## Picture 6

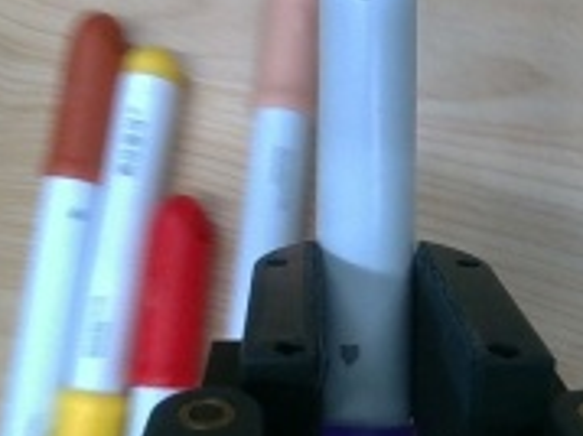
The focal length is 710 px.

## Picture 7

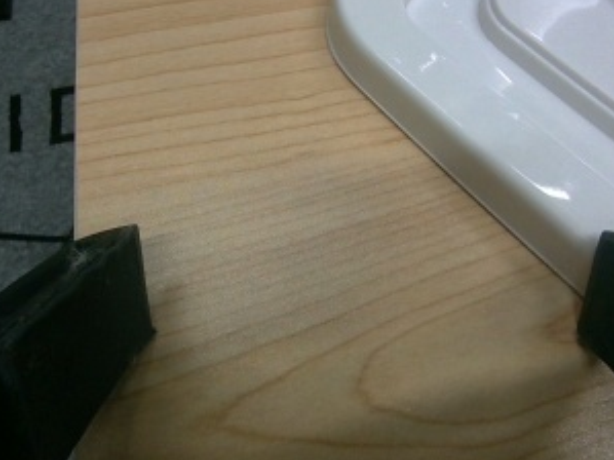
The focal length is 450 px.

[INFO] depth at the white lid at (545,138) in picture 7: 10.4 cm.
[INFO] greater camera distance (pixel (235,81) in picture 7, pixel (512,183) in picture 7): Pixel (235,81) in picture 7.
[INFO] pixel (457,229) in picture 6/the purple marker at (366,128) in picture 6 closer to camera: The purple marker at (366,128) in picture 6.
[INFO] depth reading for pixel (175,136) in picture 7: 12.2 cm.
